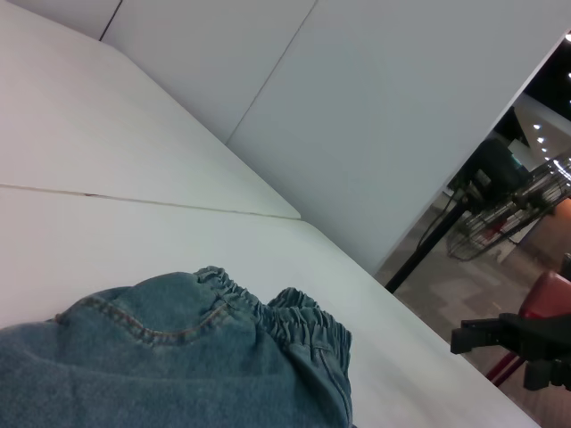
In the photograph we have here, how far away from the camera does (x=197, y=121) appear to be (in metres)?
1.067

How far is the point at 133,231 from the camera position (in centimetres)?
51.5

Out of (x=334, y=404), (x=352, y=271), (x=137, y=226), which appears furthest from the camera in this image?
(x=352, y=271)

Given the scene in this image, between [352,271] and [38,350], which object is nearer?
[38,350]

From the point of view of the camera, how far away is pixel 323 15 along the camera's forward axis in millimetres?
992

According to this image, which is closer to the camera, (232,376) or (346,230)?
(232,376)

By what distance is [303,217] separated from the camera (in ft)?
3.320

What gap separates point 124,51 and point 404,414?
0.972m

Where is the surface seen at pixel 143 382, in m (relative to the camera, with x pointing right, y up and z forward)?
(-0.076, -0.094, 0.307)

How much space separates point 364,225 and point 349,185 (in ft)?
0.247

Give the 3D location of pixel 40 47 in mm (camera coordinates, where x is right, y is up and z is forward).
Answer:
(-370, 262, 852)

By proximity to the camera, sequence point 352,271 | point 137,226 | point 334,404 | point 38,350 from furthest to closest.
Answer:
point 352,271 → point 137,226 → point 334,404 → point 38,350

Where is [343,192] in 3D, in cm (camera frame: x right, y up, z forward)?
(11.5, 4.4, 97.7)

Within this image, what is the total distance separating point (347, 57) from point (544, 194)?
0.950m

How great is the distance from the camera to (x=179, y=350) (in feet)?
1.155

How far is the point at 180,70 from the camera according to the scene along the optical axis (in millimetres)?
1129

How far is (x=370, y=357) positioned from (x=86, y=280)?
325 mm

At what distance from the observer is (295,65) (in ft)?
3.337

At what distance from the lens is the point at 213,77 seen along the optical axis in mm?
1095

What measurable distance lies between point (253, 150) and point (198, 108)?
0.158 m

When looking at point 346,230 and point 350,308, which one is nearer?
point 350,308

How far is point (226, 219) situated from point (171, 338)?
34.5 cm

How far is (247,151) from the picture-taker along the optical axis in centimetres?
106.4
